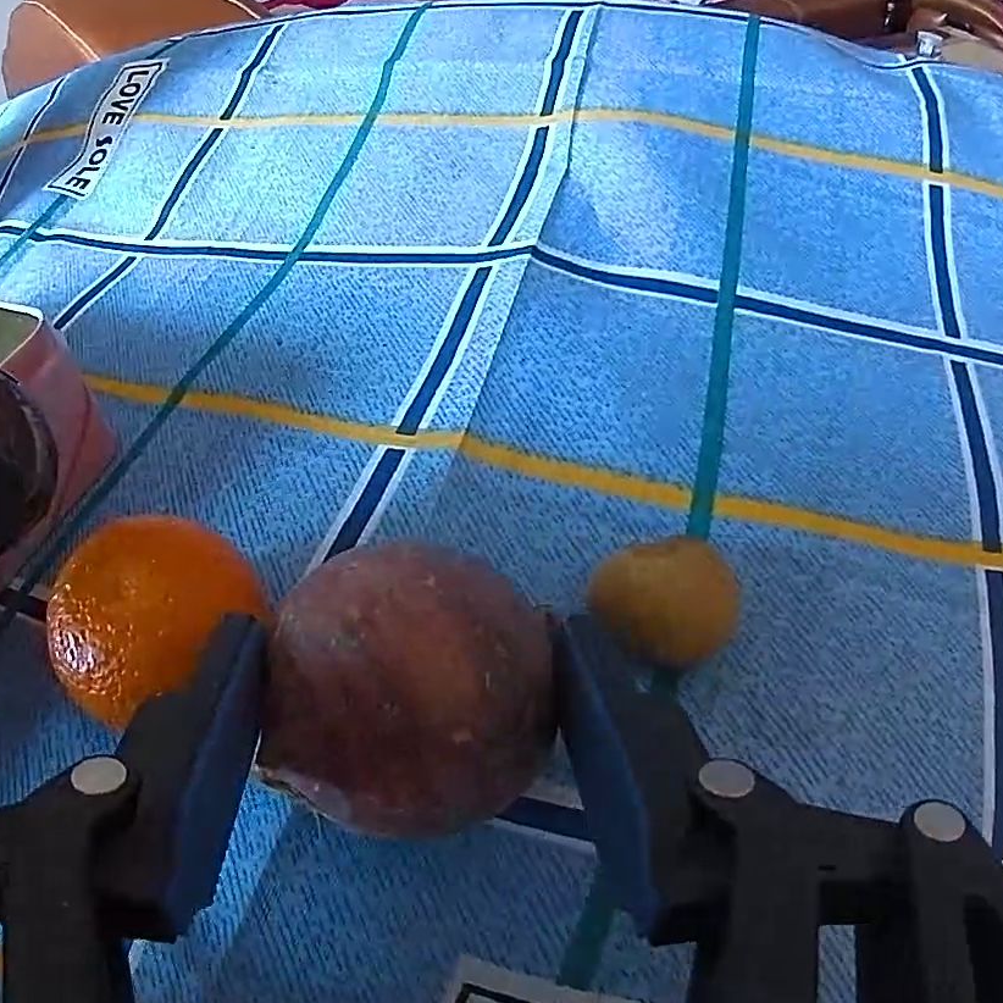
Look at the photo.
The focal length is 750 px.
Test: the reddish-brown fruit @ (408, 681) width greater than 1 inch? True or false?

True.

So which is further, the reddish-brown fruit @ (408, 681) or the small yellow-brown fruit @ (663, 598)? Tell me briefly.

The small yellow-brown fruit, I'd say.

Estimate the distance from the camera to the orange @ (147, 616). Tell me briefly.

Around 5.1 inches.

